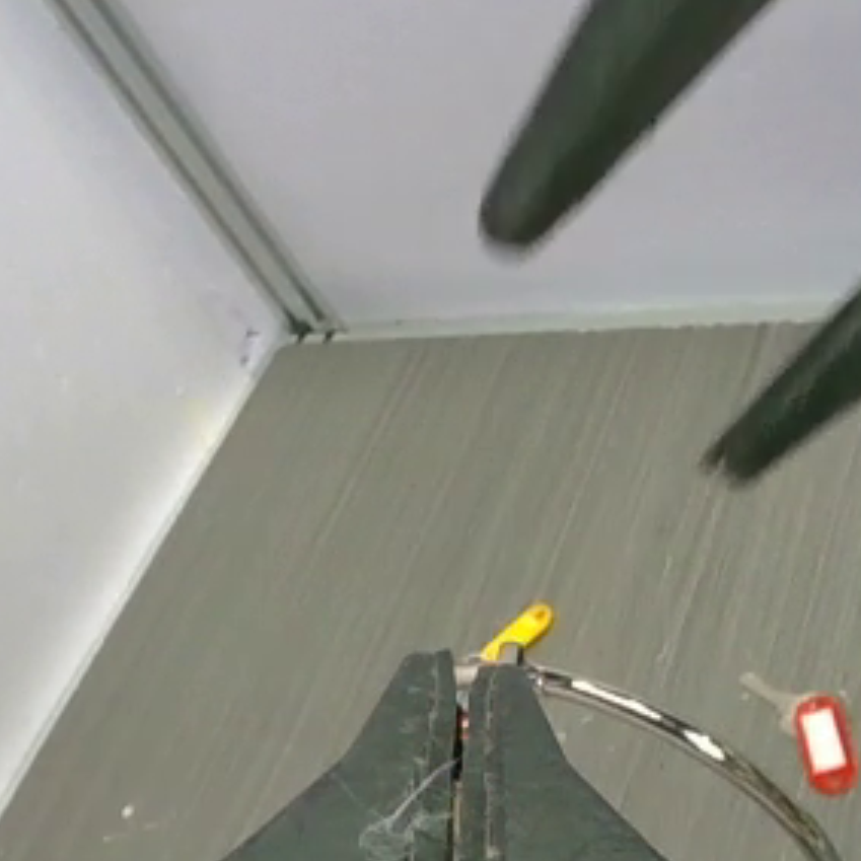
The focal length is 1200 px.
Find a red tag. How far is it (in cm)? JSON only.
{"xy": [822, 734], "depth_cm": 54.3}
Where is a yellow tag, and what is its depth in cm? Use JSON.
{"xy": [540, 619], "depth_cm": 66.0}
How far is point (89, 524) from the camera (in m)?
0.837
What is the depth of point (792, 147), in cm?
68.7
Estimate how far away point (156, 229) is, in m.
0.870
